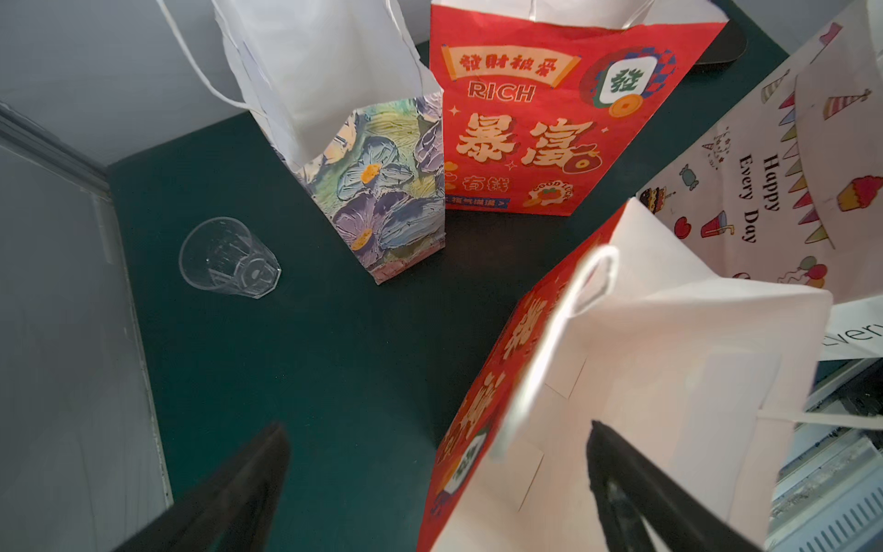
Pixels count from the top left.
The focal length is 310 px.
Getting the TCP in line with the floral bag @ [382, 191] takes 4.7 cm to the left and 2.1 cm up.
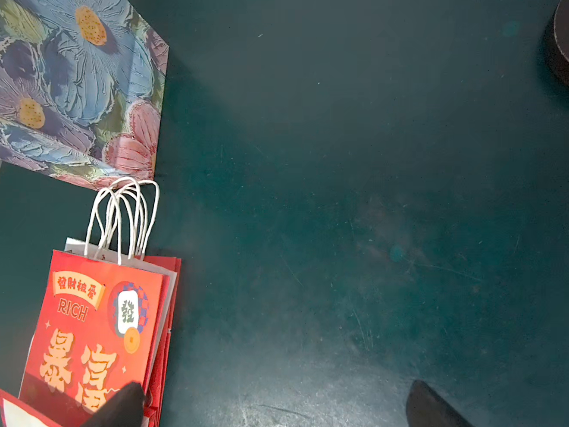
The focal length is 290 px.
Getting the TCP in line with the floral bag @ [26, 72] takes 23.6 cm to the left and 9.3 cm up.
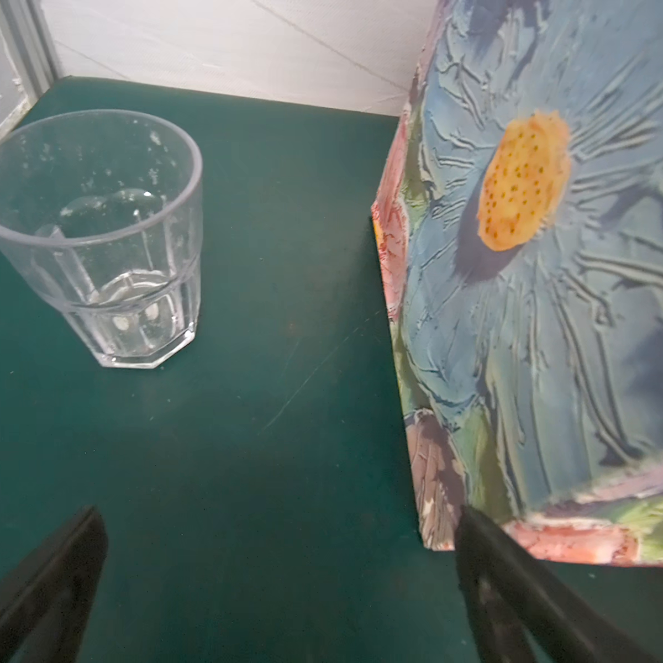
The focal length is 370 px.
Getting the TCP in line with the tumbler takes 6.3 cm to the left and 5.2 cm up.
